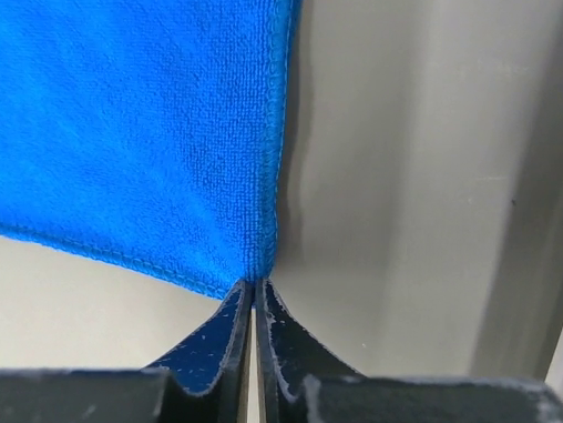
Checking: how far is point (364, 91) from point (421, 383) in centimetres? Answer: 10.9cm
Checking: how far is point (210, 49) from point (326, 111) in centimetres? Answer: 4.1cm
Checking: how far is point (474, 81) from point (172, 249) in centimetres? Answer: 11.4cm
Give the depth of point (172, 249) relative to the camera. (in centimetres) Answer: 16.3cm
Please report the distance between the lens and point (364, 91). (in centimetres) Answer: 13.0cm
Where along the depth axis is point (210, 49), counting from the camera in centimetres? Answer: 13.6cm
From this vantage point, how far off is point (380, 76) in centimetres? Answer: 12.7cm
